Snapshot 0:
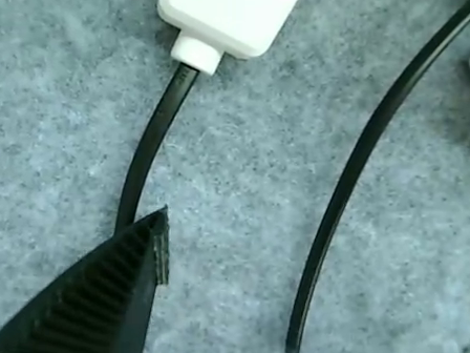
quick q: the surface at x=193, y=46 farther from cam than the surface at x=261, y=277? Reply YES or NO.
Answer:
NO
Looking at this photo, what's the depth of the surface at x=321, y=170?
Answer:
13.6cm
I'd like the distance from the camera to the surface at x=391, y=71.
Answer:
13.3cm
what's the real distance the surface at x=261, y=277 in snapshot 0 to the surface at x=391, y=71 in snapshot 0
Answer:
6.9cm
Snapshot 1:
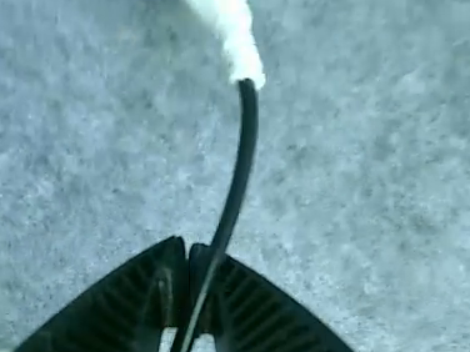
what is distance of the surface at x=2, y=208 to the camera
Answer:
18.6cm
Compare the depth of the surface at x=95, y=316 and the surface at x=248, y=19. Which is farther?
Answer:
the surface at x=248, y=19
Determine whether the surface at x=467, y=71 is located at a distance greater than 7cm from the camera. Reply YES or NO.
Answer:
YES
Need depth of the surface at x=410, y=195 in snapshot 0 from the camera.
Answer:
14.3cm
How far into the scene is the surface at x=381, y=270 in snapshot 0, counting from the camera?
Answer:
14.7cm
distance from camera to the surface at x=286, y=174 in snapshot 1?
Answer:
18.0cm
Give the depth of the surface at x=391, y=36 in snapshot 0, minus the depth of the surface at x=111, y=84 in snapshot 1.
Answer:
-3.7cm
